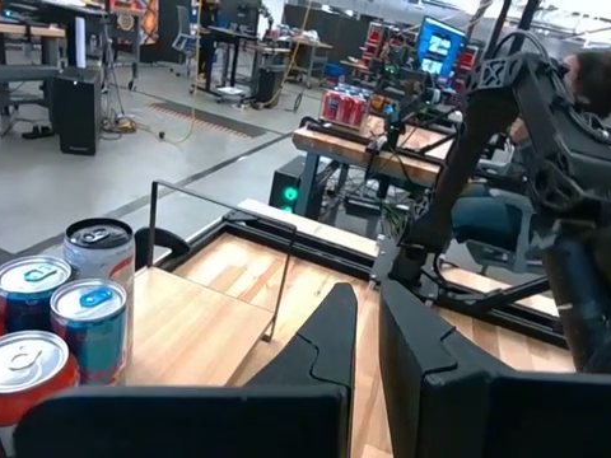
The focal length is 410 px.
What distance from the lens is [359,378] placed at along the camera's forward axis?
554mm

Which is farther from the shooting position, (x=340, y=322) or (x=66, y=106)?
(x=66, y=106)

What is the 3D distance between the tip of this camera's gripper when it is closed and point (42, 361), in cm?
25.7

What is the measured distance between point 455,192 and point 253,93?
534.0 cm

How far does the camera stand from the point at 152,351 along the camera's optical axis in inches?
18.25

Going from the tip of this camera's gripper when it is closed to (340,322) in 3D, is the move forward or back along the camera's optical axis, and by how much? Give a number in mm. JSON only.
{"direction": "back", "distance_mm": 30}

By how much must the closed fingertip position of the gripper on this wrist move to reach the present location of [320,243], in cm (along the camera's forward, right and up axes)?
(74.1, 1.7, -1.0)

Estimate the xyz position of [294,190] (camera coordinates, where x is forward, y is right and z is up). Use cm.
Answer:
(236.7, -5.9, 22.2)

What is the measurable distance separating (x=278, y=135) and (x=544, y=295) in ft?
14.244

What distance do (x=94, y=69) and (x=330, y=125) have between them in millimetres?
2698

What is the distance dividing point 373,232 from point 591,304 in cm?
247.6

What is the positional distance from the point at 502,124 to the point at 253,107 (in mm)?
5563

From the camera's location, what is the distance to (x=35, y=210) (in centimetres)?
246.3

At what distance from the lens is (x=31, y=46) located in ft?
11.264

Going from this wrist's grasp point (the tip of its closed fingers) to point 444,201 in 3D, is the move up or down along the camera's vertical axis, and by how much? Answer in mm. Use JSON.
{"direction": "up", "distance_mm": 64}

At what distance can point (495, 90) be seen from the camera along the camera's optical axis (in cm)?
50.3

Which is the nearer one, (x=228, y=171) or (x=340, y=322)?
(x=340, y=322)

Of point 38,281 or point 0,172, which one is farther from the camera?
point 0,172

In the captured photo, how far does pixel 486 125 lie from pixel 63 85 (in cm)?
351.1

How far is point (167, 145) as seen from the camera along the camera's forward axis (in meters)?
3.978

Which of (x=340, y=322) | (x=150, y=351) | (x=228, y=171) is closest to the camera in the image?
(x=340, y=322)

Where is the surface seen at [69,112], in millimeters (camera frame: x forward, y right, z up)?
(3293, -1852, 916)

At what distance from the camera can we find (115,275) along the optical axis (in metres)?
0.367

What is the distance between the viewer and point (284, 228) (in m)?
0.877

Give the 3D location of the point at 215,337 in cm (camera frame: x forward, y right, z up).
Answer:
(50.5, -10.9, -13.2)

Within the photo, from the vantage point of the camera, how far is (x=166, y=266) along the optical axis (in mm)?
676

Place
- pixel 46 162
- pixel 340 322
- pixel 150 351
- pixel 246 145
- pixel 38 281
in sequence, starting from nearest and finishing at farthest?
pixel 340 322 < pixel 38 281 < pixel 150 351 < pixel 46 162 < pixel 246 145
